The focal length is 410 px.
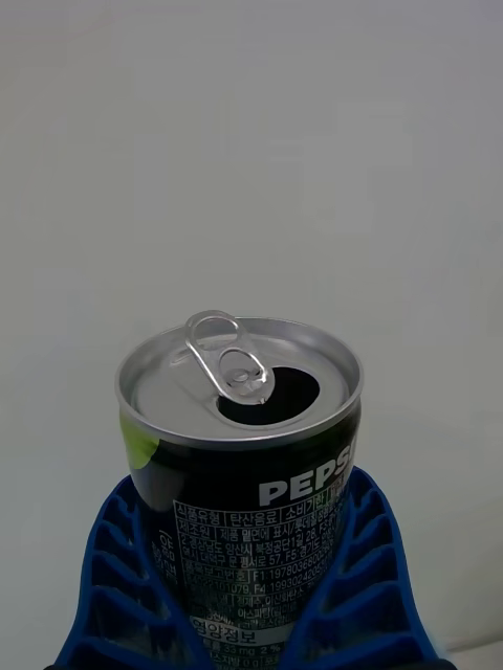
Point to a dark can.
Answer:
(253, 461)

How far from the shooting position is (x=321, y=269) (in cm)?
24.0

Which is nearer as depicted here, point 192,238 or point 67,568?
point 192,238

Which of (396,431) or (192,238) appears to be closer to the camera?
(192,238)

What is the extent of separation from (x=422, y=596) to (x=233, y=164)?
380 mm

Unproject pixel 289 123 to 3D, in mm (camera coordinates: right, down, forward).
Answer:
(21, -111, 211)

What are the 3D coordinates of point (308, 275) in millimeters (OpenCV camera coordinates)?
(34, -36, 240)

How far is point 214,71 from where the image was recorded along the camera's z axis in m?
0.197

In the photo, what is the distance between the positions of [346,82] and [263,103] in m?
0.045

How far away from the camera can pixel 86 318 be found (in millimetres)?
220

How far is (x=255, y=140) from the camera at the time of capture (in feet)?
0.691

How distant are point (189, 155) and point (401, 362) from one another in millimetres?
183

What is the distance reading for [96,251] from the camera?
8.28 inches

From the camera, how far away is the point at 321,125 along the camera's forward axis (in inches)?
8.46

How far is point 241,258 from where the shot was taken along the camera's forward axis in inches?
8.97

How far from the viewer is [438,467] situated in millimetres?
310

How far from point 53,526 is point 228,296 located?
0.180 meters
